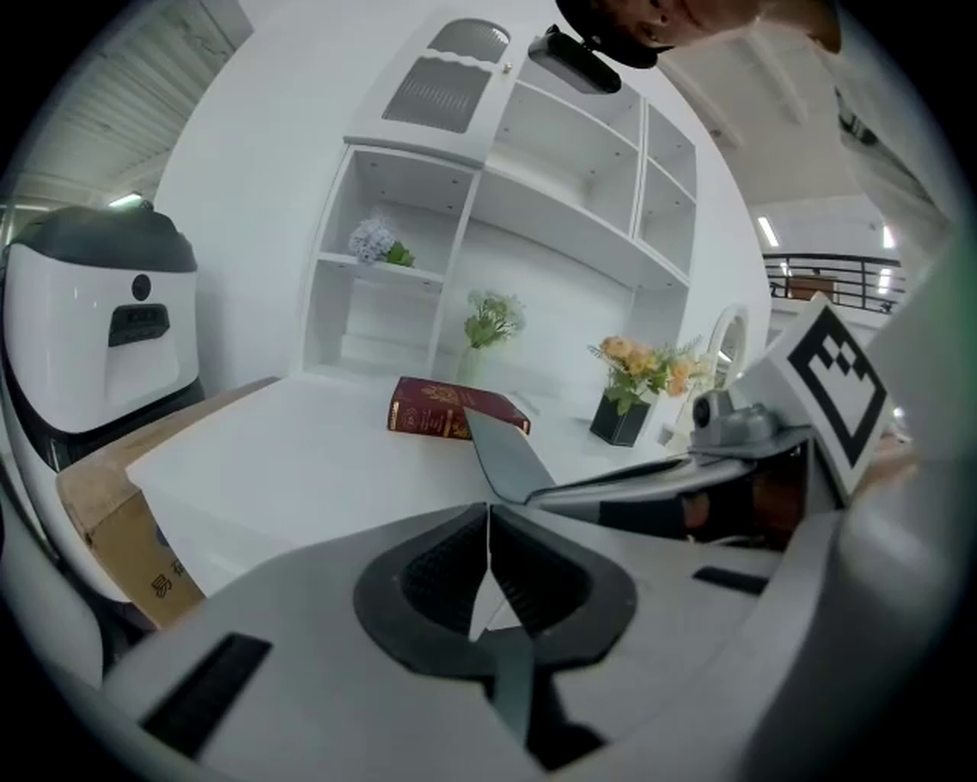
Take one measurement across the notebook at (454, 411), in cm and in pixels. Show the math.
Real size ≈ 22.0 cm
Opposite edges: (389, 403), (528, 420)
Size in pixels = √((528 − 389)² + (420 − 403)²) = 140 px
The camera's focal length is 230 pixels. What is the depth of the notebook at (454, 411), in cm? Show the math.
Distance from the camera = focal length × real size ÷ size in pixels = 230 × 22.0 ÷ 140 = 36.1 cm
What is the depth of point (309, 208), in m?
0.468
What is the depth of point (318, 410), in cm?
30.7
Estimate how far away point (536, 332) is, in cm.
74.8
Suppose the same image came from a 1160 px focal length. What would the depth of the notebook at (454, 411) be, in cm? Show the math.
Distance from the camera = focal length × real size ÷ size in pixels = 1160 × 22.0 ÷ 140 = 182.3 cm
